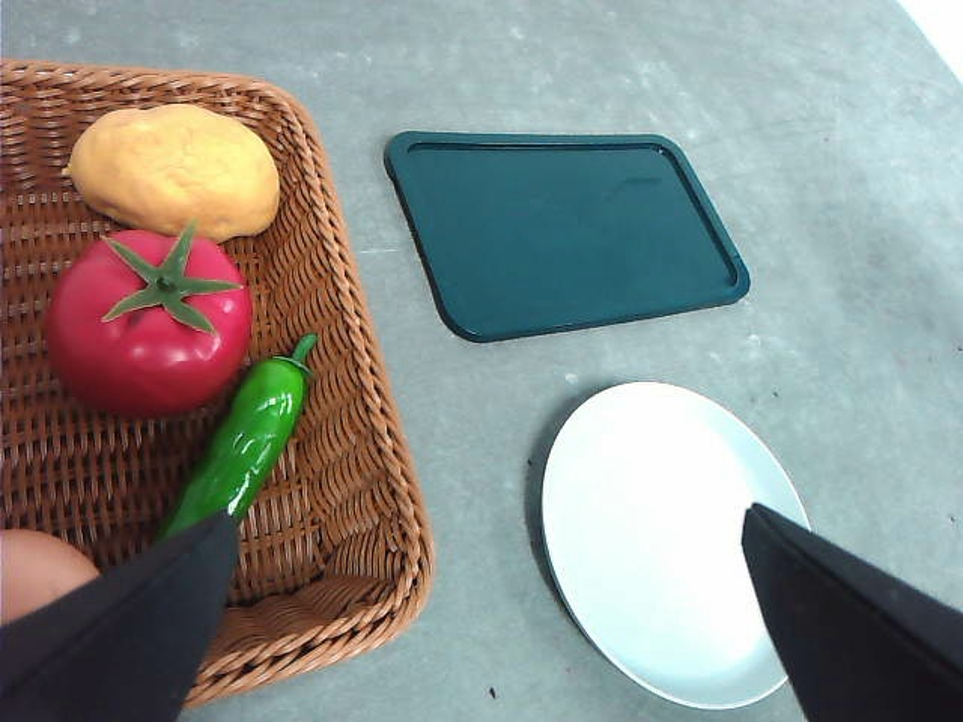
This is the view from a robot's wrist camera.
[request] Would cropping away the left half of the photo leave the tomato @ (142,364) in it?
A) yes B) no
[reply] B) no
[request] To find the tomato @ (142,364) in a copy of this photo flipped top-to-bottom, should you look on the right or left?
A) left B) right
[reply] A) left
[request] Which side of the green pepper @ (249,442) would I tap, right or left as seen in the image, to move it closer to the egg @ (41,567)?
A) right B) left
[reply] A) right
